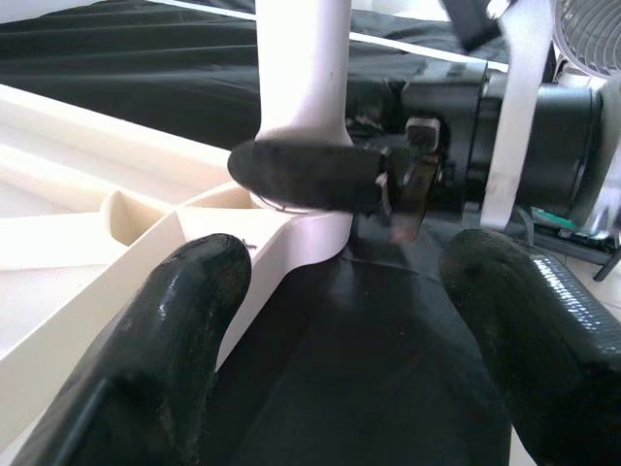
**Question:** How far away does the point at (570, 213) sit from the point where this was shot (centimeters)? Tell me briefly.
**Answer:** Along the camera's viewing axis, the point at (570, 213) is 13.9 cm out.

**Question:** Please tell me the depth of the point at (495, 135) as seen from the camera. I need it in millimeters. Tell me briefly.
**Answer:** The distance between the lens and the point at (495, 135) is 131 mm.

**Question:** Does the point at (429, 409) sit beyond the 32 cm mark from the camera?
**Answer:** nope

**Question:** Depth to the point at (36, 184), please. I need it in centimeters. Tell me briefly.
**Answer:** The camera is separated from the point at (36, 184) by 23.3 cm.

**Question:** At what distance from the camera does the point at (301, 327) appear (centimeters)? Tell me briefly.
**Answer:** The distance between the lens and the point at (301, 327) is 19.8 cm.

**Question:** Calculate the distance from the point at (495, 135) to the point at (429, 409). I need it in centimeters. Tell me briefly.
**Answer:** The distance separating the point at (495, 135) and the point at (429, 409) is roughly 11.4 cm.

